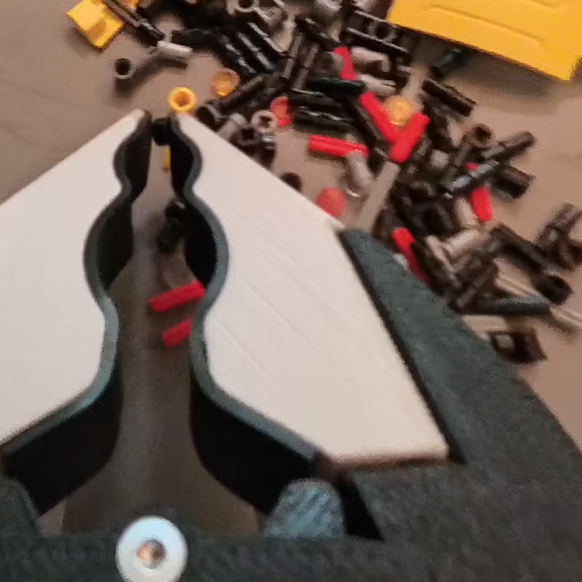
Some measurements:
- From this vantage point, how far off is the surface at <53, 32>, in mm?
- Looks like 169mm.
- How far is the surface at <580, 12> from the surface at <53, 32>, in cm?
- 15.4cm or so.
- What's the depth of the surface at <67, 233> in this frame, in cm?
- I'd estimate 9.0cm.
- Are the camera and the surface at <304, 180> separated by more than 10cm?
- Yep.
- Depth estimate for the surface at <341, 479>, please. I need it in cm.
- Around 7.0cm.
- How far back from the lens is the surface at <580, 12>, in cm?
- Somewhere near 17.3cm.
